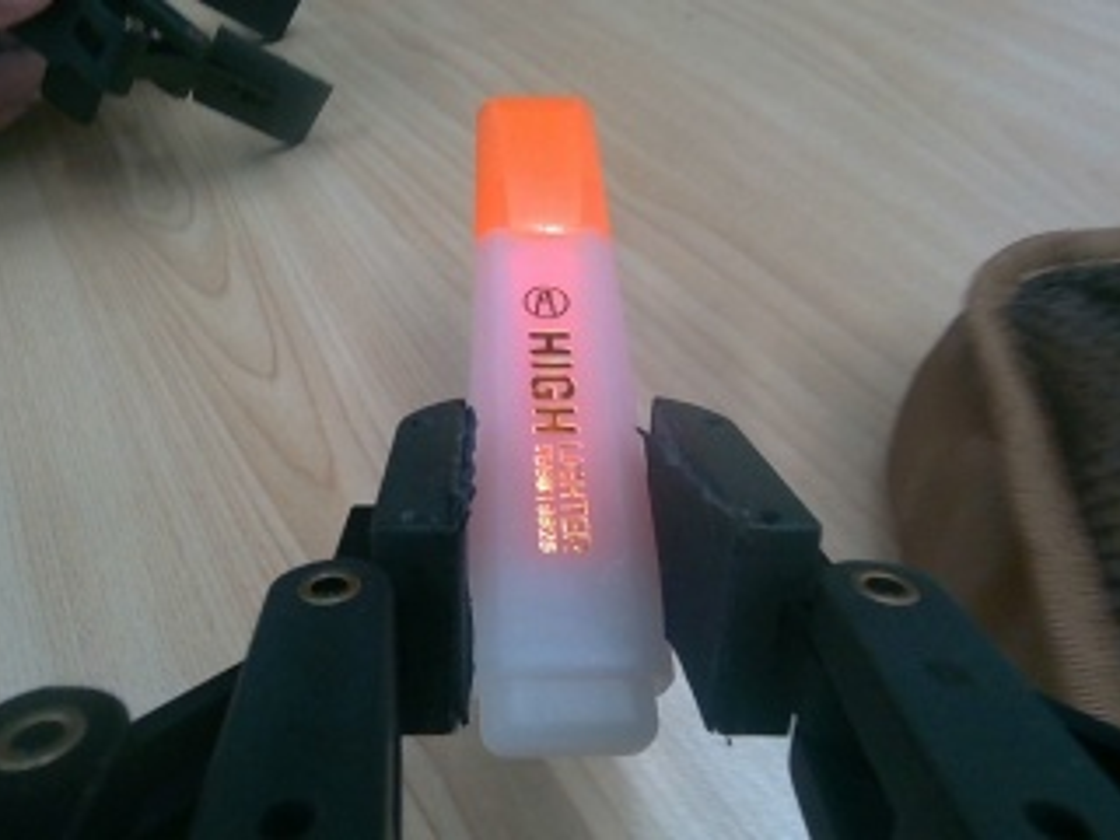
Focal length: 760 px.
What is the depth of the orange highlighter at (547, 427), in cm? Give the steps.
Actual size ~ 1.9 cm
Opposite edges: (476, 433), (633, 420)
Size in the image = sqrt((633 - 476)**2 + (433 - 420)**2) = 158 px
Distance from the camera = focal length * actual size / size in the image = 760 * 1.9 / 158 = 9.1 cm
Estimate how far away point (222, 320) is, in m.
0.216
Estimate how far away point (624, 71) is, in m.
0.277
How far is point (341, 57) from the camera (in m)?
0.303
